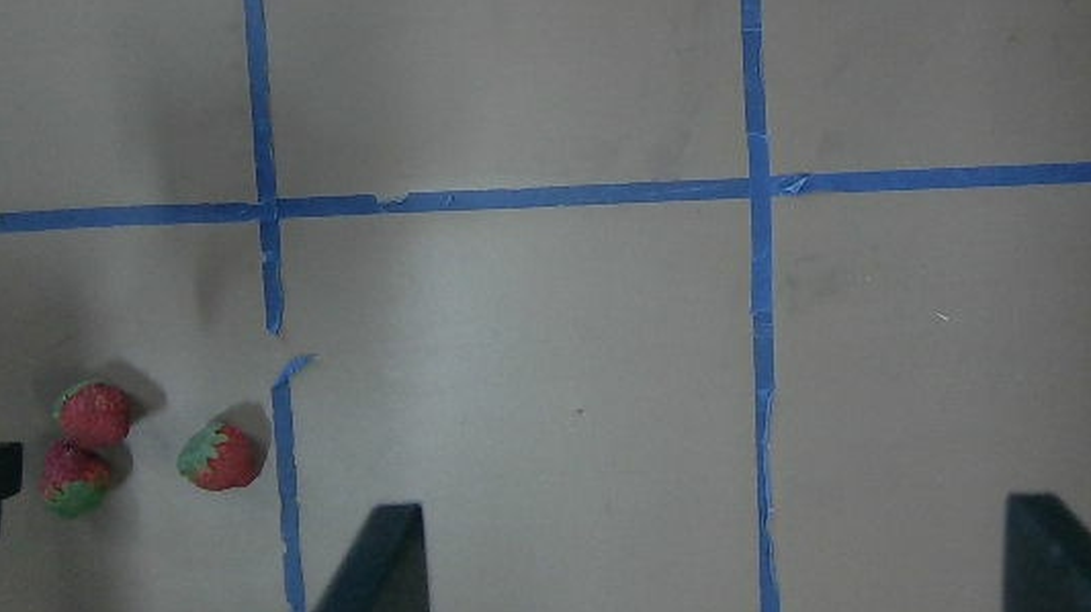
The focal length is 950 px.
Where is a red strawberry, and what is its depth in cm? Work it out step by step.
Pixel: (217, 461)
Edges: (194, 435), (245, 486)
Apparent size = sqrt((245 - 194)^2 + (486 - 435)^2) = 72 px
True size: about 3.5 cm
Distance from the camera = focal length * true size / apparent size = 950 * 3.5 / 72 = 46.2 cm
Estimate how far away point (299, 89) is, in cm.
46.9
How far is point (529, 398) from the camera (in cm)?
47.7
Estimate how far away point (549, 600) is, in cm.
48.4
